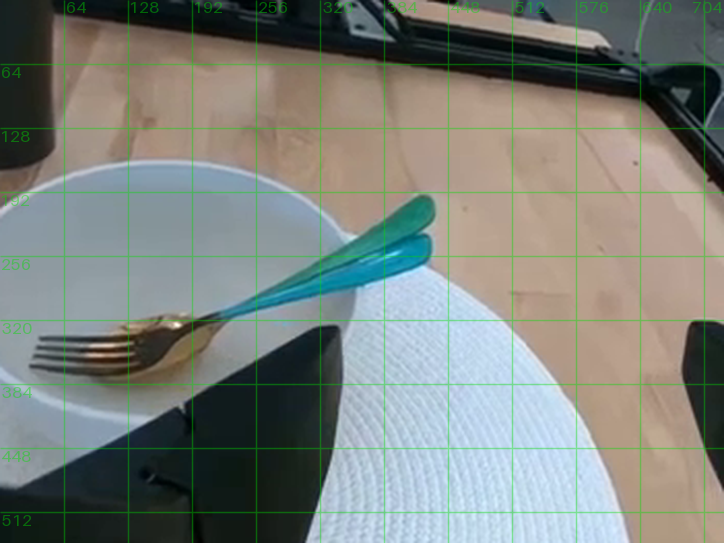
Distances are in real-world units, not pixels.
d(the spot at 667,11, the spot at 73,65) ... 3.904 meters
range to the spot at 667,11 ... 3.597 meters
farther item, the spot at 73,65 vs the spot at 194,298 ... the spot at 73,65
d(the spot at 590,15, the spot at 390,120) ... 3.216 meters
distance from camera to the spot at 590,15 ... 3.287 meters
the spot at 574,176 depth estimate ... 0.530 meters
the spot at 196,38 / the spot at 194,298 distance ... 0.322 meters
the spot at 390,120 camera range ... 0.545 meters
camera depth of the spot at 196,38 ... 0.589 meters
